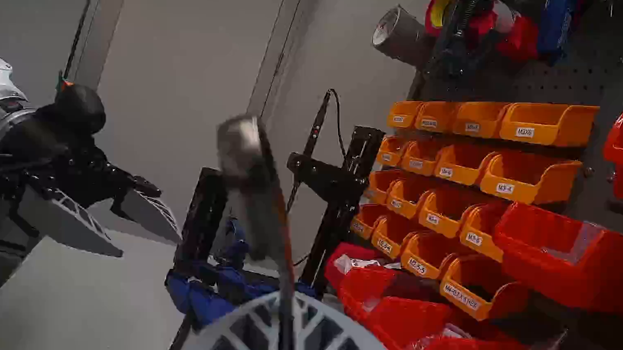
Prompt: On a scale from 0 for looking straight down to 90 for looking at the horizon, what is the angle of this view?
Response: 87°

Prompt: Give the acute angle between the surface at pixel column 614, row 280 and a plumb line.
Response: 9°

